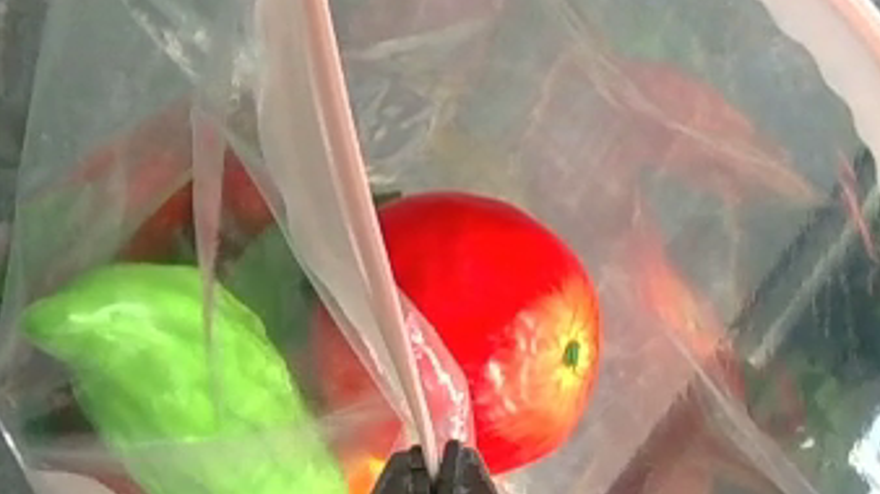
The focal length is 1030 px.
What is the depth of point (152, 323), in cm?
24.0
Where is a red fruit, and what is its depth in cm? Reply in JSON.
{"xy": [493, 279], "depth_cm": 26.5}
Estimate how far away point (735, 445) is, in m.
0.52
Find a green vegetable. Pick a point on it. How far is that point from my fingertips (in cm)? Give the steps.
Where the fingertips would meet: at (435, 470), depth ≈ 14.9 cm
Green vegetable: at (209, 427), depth ≈ 24.0 cm
Ahead = object depth - fingertip depth = 24.0 - 14.9 = 9.1 cm
Right of the fingertips ≈ -5.4 cm
Down from the fingertips ≈ 0.1 cm
Straight-line distance = sqrt(ahead^2 + right^2 + down^2) = sqrt(9.1^2 + (-5.4)^2 + 0.1^2) = 10.6 cm
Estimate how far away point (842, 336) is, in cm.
53.2
